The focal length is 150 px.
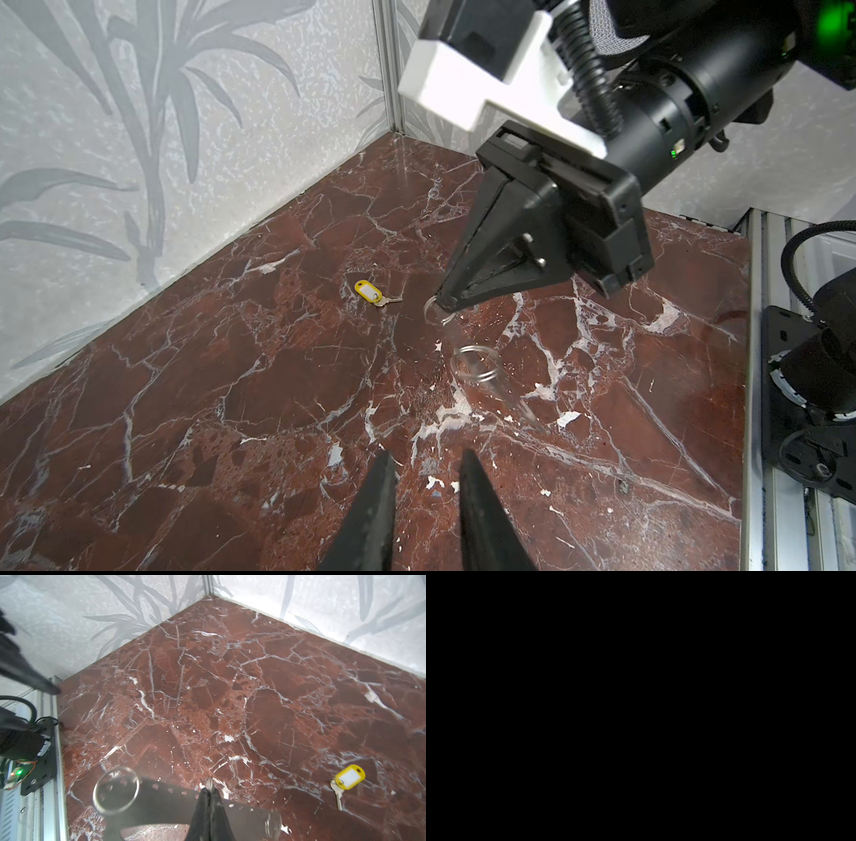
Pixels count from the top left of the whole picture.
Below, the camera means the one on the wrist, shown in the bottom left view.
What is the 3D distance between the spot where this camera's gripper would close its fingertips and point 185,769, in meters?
0.21

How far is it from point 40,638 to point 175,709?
0.54m

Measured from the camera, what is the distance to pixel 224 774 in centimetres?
27.7

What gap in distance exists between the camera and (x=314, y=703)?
314 millimetres

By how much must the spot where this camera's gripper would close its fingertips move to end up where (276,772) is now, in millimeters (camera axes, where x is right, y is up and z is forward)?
(122, -55, 168)

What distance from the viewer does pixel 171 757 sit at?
1.031ft

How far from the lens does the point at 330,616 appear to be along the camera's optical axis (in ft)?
1.32

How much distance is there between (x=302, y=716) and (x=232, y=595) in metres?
0.57

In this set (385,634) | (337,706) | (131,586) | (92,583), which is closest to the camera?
(337,706)

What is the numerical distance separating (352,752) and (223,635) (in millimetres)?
429

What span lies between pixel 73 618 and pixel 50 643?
0.368 ft

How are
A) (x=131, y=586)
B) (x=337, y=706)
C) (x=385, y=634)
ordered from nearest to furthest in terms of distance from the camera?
(x=337, y=706) < (x=385, y=634) < (x=131, y=586)

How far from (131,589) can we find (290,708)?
667 millimetres

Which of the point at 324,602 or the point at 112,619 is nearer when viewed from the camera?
the point at 324,602

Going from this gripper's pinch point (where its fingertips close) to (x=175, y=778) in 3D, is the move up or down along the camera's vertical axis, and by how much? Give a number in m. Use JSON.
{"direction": "down", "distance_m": 0.076}

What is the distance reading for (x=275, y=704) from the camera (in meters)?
0.33

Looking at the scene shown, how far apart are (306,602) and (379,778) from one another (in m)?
0.43

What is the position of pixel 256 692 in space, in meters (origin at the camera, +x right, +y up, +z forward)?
(0.118, 0.038, 0.357)

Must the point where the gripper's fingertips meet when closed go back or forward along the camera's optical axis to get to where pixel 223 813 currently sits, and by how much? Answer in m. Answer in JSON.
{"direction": "back", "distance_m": 0.024}

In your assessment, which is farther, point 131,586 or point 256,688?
point 131,586

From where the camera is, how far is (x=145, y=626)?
2.158ft

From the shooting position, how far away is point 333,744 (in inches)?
10.58

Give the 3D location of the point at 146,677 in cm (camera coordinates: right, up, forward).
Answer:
(-18.9, 9.1, 46.2)

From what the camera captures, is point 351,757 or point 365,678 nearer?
point 351,757

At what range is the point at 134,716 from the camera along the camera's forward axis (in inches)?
15.41

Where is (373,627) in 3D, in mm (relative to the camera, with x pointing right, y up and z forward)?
(386, 177, 348)
